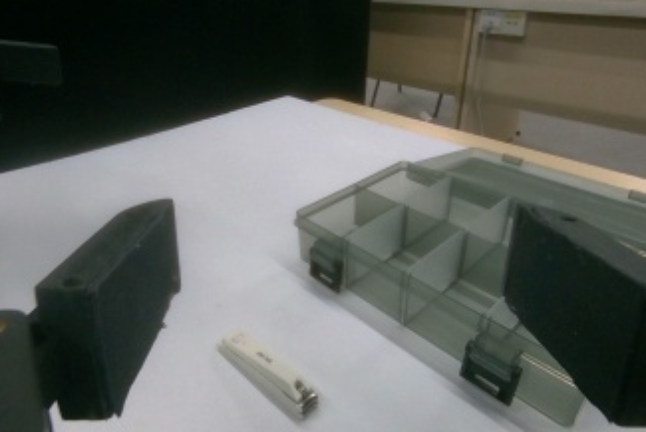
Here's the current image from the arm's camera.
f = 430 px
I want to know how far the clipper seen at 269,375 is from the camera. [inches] 8.7 inches
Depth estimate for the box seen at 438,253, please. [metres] 0.263 metres
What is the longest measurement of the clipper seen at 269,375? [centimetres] 6.3 centimetres
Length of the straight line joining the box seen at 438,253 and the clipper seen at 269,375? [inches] 4.8 inches
